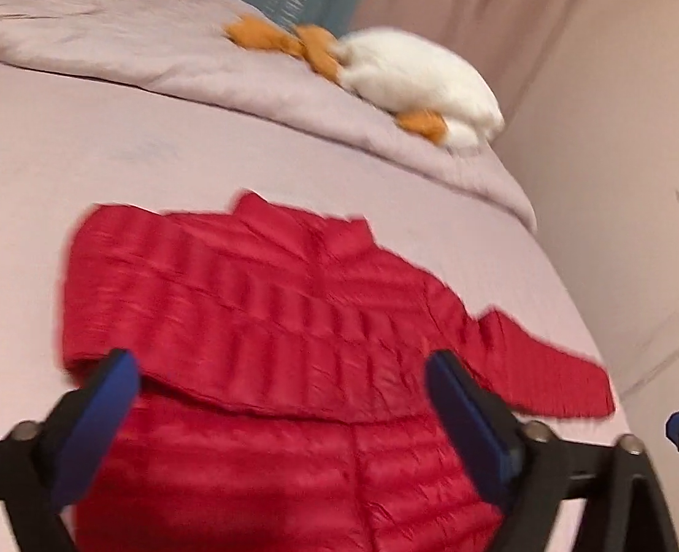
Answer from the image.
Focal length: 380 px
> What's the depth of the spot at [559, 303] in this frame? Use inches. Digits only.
29.8
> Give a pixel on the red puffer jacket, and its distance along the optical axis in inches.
[286, 401], 11.2 inches
